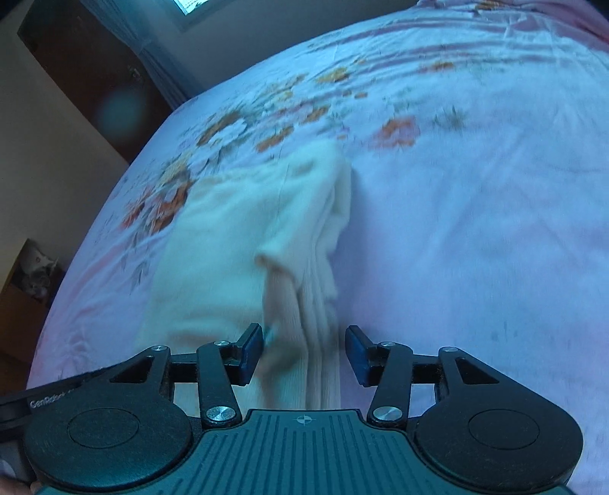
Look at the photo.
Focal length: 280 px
From where the picture was taken, point (336, 42) is about fifty-nine centimetres away.
Between point (80, 191) and point (303, 477), the more distant from the lens is point (80, 191).
The photo places point (82, 118) at a depth of one hundred seventy-four centimetres.
From the viewpoint of this photo, point (93, 214) is one hundred ninety-five centimetres away.
Point (185, 35) lies at roughly one hundred twenty-eight centimetres from the camera.
Going straight from point (185, 35) to point (336, 42) covers one hundred forty-one centimetres.
